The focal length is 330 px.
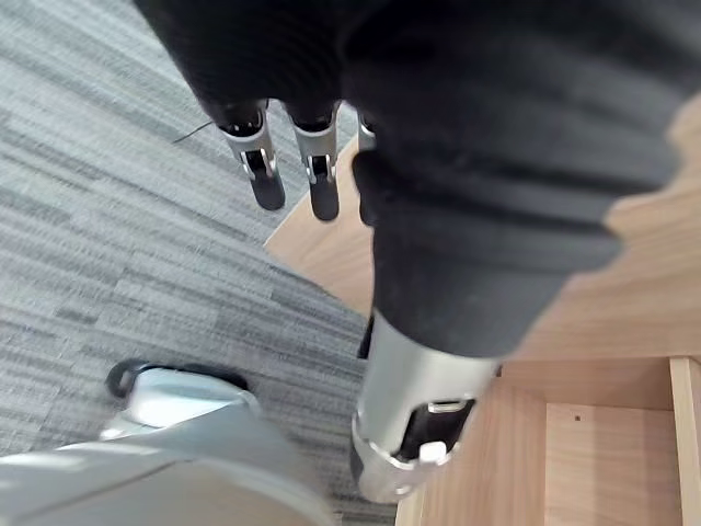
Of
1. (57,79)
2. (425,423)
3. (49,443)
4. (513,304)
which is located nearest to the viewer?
(513,304)

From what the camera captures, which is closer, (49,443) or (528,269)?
(528,269)

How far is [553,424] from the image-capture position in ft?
2.551

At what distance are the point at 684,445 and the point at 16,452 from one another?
769mm

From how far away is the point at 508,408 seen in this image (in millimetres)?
743

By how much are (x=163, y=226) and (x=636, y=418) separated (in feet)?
3.103

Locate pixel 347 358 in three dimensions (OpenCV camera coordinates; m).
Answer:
(-0.027, 0.170, 0.662)

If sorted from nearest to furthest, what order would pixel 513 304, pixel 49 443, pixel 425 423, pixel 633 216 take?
pixel 513 304
pixel 425 423
pixel 633 216
pixel 49 443

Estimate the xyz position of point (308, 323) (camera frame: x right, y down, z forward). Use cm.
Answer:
(-10.2, 9.7, 63.8)

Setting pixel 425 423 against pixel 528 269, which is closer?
pixel 528 269

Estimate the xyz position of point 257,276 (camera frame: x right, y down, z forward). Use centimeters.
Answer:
(-19.0, 0.6, 61.1)

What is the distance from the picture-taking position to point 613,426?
2.230 feet

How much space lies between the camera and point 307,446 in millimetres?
583

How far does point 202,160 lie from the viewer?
611mm

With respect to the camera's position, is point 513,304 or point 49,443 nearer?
point 513,304

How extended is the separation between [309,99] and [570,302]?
0.373 m

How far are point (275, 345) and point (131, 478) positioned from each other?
46.1cm

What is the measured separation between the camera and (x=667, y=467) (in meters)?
0.589

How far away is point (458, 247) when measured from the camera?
0.200 ft

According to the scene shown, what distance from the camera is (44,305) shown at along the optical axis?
1.480 ft

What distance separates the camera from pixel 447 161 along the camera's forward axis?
55mm

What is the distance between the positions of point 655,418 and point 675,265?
0.553 metres

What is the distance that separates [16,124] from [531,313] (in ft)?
2.366
